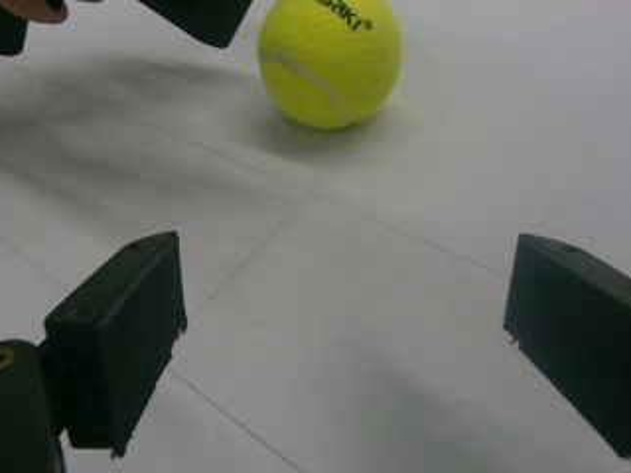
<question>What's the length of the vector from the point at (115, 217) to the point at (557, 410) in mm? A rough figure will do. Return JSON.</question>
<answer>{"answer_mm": 179}</answer>
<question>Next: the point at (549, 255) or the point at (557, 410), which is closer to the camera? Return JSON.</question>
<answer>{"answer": "point at (549, 255)"}</answer>
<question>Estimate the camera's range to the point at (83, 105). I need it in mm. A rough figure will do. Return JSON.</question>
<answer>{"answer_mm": 249}</answer>
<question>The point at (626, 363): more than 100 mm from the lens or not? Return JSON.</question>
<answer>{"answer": false}</answer>
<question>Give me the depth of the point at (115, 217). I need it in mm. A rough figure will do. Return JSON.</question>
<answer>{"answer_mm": 186}</answer>
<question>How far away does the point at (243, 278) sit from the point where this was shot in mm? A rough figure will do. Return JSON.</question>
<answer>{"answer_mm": 161}</answer>
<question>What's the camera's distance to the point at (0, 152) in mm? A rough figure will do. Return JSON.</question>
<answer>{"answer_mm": 222}</answer>
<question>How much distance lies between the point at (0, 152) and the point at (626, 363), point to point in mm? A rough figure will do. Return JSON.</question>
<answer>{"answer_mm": 273}</answer>
